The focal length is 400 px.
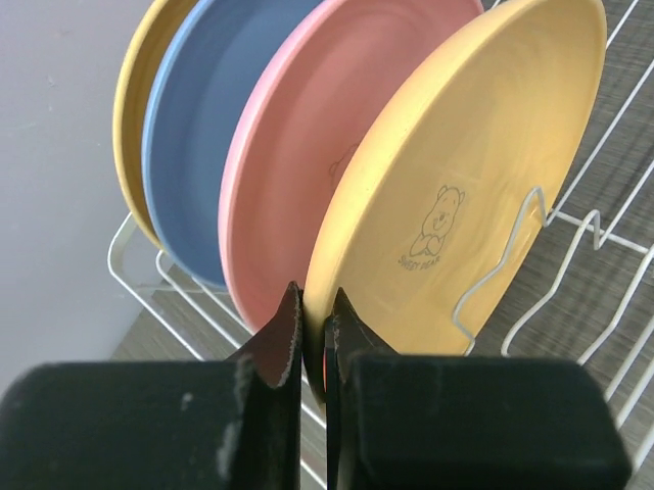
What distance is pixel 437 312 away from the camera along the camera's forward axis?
220 mm

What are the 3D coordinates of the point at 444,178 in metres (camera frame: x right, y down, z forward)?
(0.049, -0.029, 0.170)

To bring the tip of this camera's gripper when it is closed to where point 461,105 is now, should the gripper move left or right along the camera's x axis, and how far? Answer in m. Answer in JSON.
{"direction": "right", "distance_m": 0.054}

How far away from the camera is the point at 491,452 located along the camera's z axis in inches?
1.19

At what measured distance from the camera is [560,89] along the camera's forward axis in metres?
0.181

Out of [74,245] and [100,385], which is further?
[74,245]

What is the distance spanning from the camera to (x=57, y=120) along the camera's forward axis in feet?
0.924

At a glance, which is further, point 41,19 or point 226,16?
point 41,19

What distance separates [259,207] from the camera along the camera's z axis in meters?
0.166

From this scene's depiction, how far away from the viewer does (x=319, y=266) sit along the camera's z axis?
11.1 cm

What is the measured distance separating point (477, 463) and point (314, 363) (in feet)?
0.294

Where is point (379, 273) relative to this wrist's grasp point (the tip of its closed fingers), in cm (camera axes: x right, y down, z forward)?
(2.5, -0.7, 1.8)

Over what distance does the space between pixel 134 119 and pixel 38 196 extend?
0.177 m

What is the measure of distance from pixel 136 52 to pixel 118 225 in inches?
8.96

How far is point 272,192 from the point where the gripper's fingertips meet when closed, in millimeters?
51

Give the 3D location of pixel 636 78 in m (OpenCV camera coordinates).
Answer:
(0.212, -0.117, 0.273)

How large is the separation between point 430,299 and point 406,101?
5.22 inches

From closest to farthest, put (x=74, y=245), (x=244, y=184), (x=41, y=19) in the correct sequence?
(x=244, y=184) < (x=41, y=19) < (x=74, y=245)

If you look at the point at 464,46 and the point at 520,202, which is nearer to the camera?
the point at 464,46

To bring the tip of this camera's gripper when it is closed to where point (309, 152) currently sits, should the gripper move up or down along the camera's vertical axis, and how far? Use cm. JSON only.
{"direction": "up", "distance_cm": 6.2}

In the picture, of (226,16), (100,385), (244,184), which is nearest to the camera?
(100,385)

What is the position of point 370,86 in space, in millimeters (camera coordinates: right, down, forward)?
(20, -77, 192)

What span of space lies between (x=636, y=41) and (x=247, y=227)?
30.8 centimetres

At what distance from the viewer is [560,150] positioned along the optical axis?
0.212 metres

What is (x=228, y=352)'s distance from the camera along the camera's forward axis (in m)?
0.344

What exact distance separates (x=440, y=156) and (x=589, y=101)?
0.308ft

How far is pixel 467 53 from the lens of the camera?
0.102 metres
